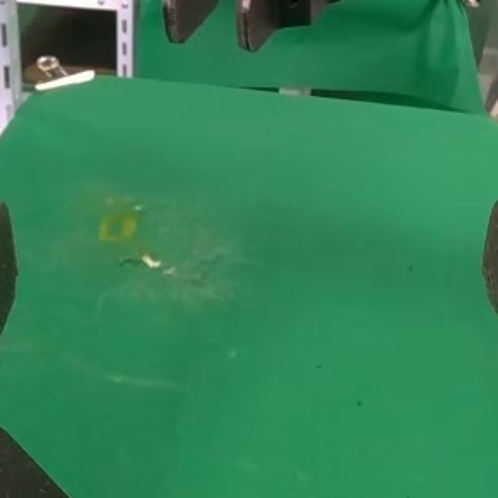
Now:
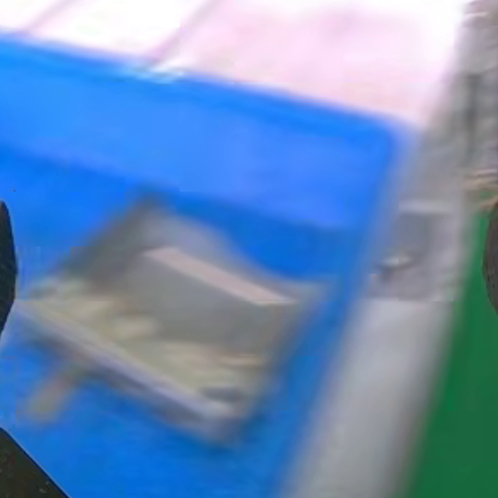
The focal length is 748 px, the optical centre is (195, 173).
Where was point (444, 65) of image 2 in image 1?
out of view
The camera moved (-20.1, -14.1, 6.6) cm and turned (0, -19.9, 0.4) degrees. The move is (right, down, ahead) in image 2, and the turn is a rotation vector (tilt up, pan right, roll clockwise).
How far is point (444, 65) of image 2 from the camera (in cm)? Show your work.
In image 1: out of view, so can't triangulate
Estimated depth ≈ 54.5 cm
